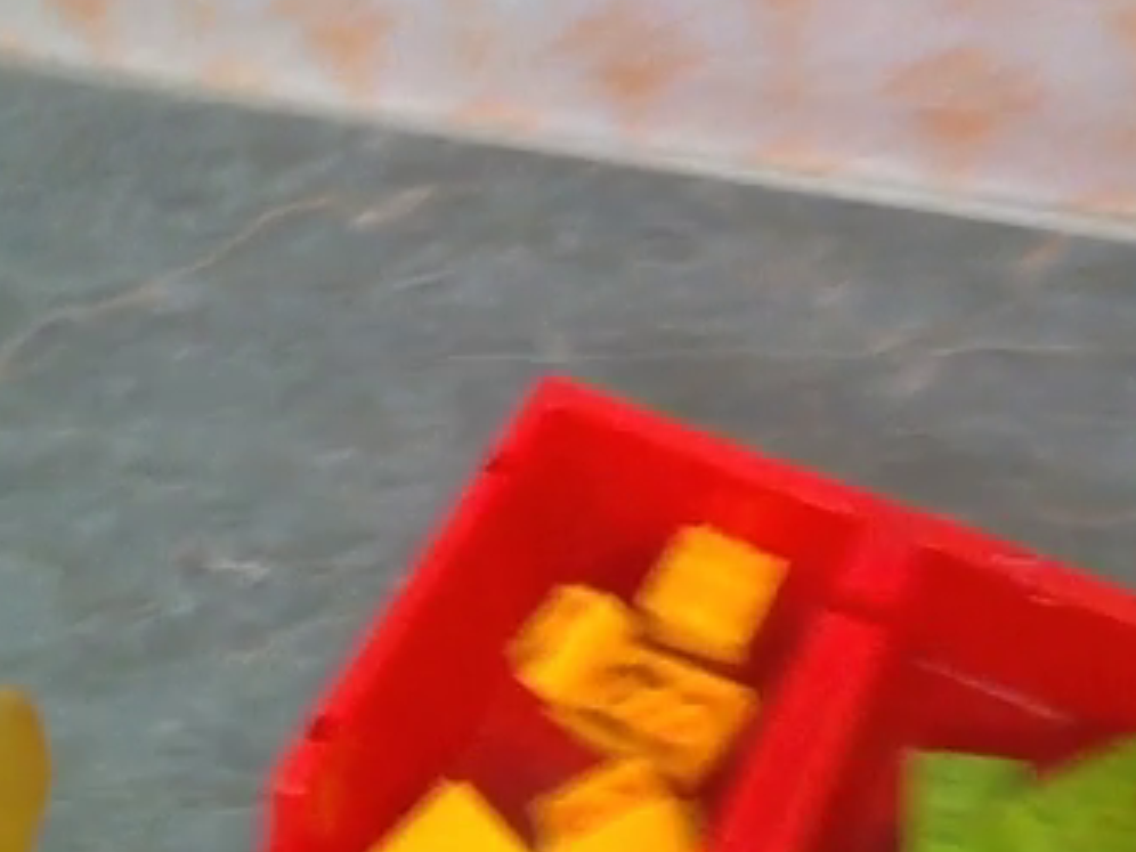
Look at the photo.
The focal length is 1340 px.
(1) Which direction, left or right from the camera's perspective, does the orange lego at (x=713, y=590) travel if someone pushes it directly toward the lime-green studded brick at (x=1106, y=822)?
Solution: Right
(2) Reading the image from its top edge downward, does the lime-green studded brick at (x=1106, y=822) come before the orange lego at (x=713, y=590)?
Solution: No
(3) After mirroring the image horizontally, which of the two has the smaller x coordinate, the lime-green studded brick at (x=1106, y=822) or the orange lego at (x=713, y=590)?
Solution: The lime-green studded brick
